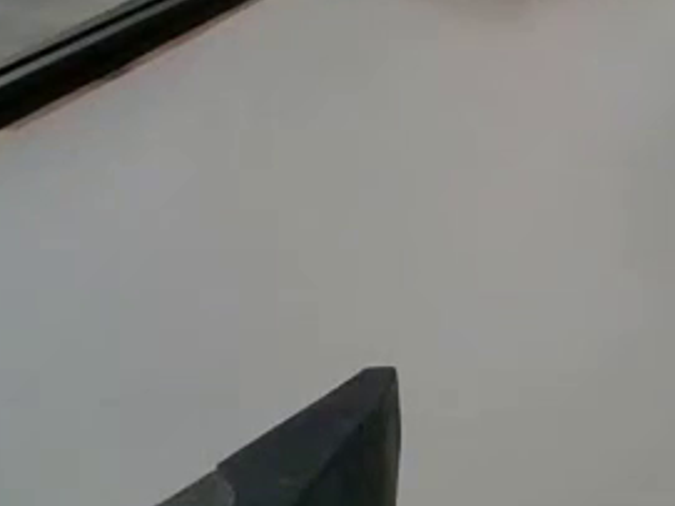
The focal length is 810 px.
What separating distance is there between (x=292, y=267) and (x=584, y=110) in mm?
215

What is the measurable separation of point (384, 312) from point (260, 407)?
0.065 metres

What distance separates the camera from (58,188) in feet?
1.247

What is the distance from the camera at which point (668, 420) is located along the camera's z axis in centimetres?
28.0

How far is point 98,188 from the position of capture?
381mm

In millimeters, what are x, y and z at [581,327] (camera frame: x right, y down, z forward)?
(99, 30, 317)

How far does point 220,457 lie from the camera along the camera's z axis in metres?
0.270

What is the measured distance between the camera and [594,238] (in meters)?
0.363

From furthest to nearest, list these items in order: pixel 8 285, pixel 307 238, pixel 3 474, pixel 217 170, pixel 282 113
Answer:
pixel 282 113 > pixel 217 170 > pixel 307 238 > pixel 8 285 > pixel 3 474

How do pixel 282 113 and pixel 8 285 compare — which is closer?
pixel 8 285

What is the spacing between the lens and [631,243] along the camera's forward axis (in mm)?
360

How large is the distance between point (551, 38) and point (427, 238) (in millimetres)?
243

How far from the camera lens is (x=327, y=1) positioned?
1.828 feet

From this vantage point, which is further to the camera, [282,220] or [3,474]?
[282,220]

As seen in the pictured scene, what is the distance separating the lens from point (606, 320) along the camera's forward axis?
32.1 cm

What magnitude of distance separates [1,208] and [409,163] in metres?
0.181

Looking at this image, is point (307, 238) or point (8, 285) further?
point (307, 238)

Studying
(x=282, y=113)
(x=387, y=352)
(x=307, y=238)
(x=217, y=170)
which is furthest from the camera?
(x=282, y=113)

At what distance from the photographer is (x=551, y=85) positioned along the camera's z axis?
1.559 feet

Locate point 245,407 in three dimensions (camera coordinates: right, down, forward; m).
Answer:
(-0.030, 0.053, 0.285)

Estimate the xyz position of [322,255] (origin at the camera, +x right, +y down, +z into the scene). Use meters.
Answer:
(-0.005, 0.001, 0.349)

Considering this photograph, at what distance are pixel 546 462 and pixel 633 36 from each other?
0.381 metres

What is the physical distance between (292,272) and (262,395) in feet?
0.215
